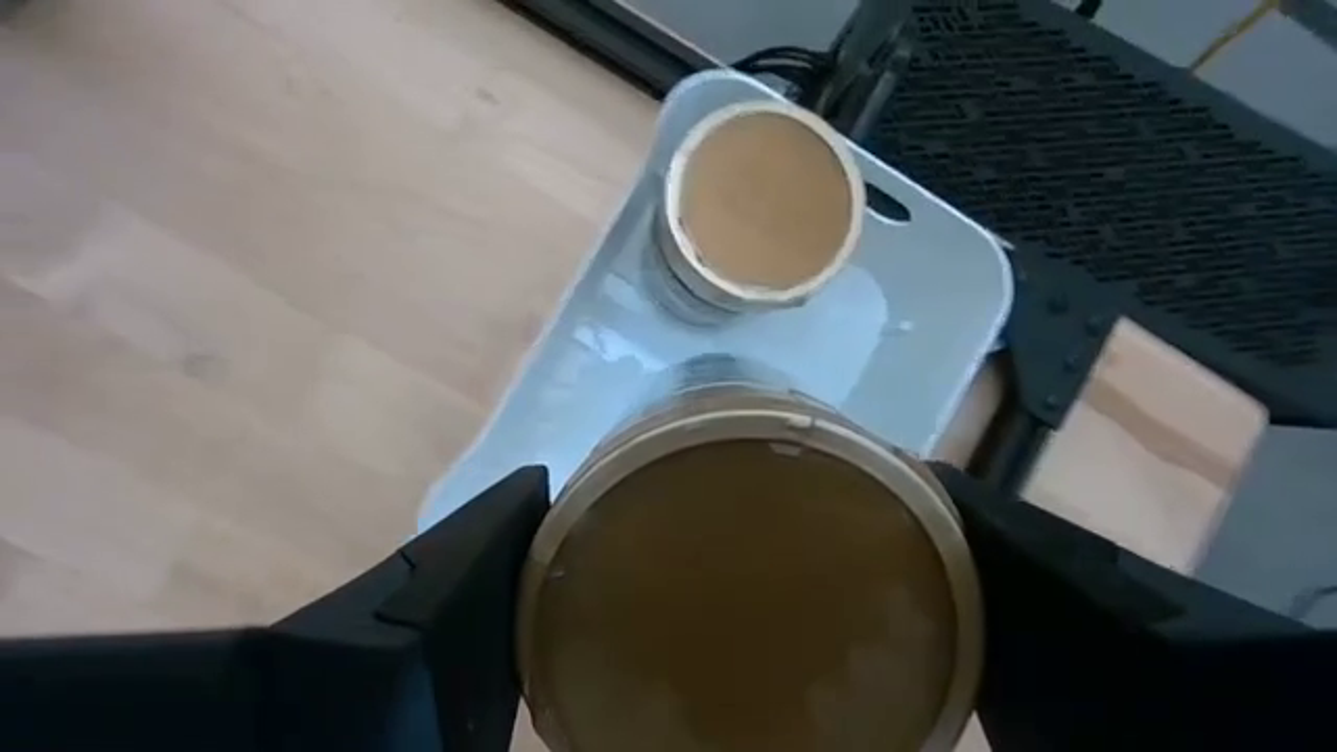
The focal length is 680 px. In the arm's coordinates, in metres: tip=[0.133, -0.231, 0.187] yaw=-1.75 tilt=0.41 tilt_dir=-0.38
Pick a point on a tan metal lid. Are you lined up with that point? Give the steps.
Tan metal lid: at (748, 602)
Going straight down, the gripper lands at: (737, 495)
Gap right in the picture ~ -0.004 m
Gap up in the picture ~ -0.009 m
Picture right, in the arm's axes = (cos(yaw), sin(yaw)) = (cos(-1.75), sin(-1.75)) = (-0.178, -0.984)
Picture up, in the arm's axes = (-sin(yaw), cos(yaw)) = (0.984, -0.178)
Move = gap right * picture right + gap up * picture up = -0.004 * (-0.178, -0.984) + (-0.009) * (0.984, -0.178) = (-0.008, 0.006) m
Target = tip + move = (0.133, -0.231) + (-0.008, 0.006) = (0.125, -0.225) m
Distance to move = sqrt((-0.008)**2 + 0.006**2) = 0.010 m
Lined up (within 0.02 m)? 0.010 < 0.02, so yes
